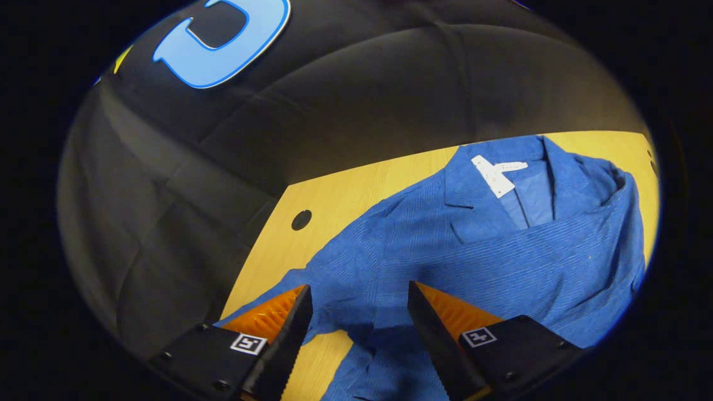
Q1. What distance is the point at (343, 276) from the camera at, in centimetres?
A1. 25.1 cm

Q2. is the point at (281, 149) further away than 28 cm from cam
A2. Yep

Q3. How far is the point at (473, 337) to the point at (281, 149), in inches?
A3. 18.9 in

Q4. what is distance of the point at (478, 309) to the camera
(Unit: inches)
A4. 3.4 in

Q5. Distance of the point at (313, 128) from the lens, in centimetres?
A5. 36.4 cm

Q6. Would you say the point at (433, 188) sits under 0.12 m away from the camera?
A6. Nope

